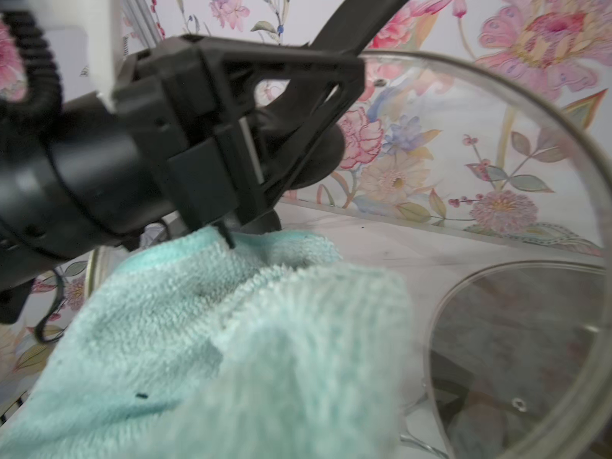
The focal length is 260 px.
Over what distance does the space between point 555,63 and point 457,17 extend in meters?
0.13

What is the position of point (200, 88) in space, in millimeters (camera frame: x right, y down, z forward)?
(-35, -44, 80)

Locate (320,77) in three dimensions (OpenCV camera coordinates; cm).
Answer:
(0.6, -6.2, 11.1)

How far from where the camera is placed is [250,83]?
0.09 m

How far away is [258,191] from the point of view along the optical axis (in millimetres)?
108

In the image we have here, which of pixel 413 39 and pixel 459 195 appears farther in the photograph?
pixel 459 195

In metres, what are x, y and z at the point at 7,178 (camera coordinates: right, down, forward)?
(-0.104, -0.017, 0.077)

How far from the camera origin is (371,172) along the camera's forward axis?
0.57 meters

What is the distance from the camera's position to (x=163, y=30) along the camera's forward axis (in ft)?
1.81

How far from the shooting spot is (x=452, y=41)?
14.97 inches

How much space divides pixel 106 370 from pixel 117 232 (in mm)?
49

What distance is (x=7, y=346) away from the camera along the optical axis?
0.46 metres

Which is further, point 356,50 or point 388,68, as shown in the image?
point 388,68

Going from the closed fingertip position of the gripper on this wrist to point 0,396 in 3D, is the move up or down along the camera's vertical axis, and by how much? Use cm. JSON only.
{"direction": "down", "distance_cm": 27.3}

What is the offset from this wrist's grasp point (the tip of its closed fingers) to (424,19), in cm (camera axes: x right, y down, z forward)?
(17.7, -32.4, 27.8)

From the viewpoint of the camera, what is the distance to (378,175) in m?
0.57

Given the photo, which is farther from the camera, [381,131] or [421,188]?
[421,188]

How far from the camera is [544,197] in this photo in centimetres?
46.8

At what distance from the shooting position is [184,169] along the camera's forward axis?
0.265ft

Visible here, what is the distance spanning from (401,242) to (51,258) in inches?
20.92

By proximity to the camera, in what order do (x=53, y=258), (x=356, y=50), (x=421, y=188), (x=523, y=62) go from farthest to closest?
(x=421, y=188) → (x=523, y=62) → (x=356, y=50) → (x=53, y=258)

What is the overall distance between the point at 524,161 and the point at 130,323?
1.828 feet

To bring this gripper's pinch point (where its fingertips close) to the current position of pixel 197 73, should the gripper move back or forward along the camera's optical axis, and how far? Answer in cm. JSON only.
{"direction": "back", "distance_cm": 1.9}

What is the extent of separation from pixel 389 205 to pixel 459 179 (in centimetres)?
13.8

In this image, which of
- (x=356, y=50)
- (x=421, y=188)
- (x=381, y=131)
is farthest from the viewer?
(x=421, y=188)

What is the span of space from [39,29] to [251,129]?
72 millimetres

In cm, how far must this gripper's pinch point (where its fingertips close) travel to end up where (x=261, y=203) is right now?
6.1
